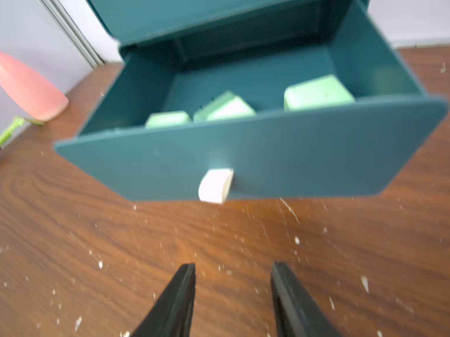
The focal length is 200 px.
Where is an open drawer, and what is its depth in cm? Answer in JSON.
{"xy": [253, 157], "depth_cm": 9.8}
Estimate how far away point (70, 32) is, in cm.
57.7
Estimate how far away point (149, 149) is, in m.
0.101
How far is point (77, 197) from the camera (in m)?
0.300
